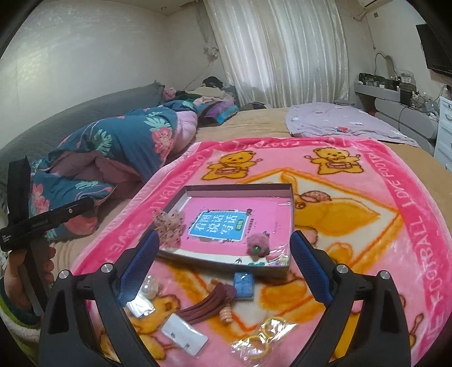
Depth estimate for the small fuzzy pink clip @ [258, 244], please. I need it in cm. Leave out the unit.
27.5

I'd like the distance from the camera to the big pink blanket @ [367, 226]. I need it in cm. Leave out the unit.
26.0

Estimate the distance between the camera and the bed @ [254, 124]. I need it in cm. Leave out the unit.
111.2

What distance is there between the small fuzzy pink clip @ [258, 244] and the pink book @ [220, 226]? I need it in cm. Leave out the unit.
12.0

